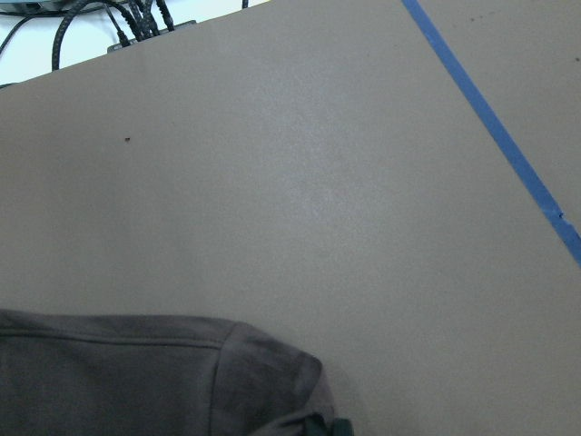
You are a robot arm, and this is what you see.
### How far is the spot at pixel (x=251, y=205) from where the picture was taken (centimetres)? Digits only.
24.8

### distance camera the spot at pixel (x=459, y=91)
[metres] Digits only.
0.271

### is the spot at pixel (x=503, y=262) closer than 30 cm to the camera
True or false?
True

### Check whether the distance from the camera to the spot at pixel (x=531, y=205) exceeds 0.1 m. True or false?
True

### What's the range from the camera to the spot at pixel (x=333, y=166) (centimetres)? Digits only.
25.5

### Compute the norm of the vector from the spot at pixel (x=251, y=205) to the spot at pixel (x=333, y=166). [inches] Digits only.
2.2

